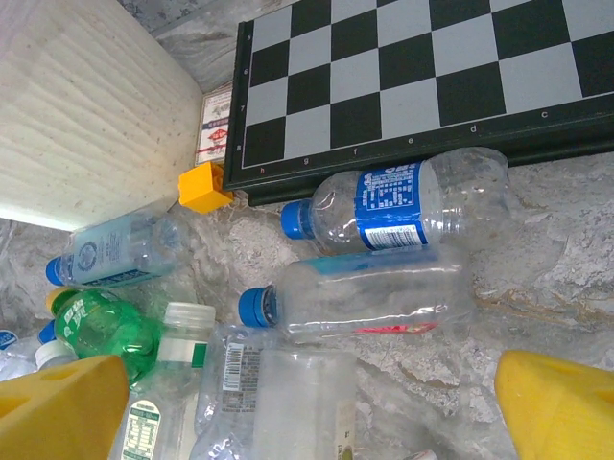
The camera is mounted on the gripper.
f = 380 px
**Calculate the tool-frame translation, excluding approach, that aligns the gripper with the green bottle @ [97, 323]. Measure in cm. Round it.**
Left: 18 cm, then down: 14 cm

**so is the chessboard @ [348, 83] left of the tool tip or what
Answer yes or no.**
No

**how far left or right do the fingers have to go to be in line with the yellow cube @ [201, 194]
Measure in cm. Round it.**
Left: 10 cm

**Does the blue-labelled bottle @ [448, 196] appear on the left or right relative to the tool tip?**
Right

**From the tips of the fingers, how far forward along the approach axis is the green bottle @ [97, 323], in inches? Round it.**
7 in

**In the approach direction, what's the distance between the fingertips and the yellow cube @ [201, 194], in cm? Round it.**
25 cm

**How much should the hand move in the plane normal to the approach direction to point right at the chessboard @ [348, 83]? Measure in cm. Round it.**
Right: 3 cm, then up: 5 cm

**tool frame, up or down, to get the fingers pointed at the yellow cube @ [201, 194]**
Down

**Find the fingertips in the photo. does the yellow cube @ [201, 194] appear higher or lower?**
Higher

